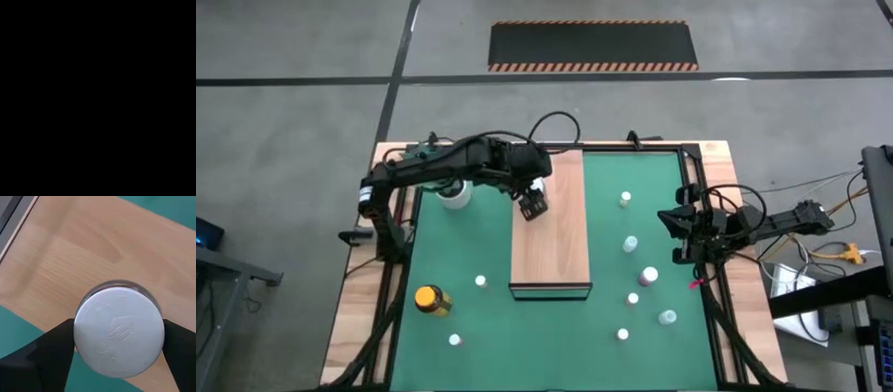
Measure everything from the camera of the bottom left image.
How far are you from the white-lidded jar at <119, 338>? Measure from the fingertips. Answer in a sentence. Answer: From the fingertips, the distance to the white-lidded jar at <119, 338> comes to 1.6 centimeters.
